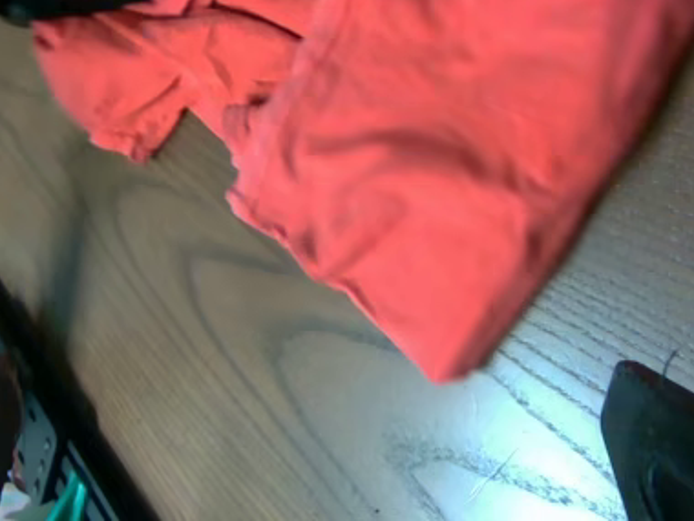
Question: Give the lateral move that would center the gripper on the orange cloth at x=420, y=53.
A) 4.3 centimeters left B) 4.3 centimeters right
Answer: B

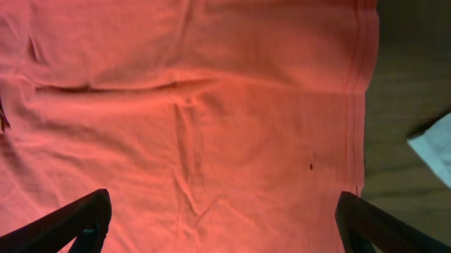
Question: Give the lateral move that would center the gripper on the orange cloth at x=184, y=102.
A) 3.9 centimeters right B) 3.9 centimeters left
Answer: B

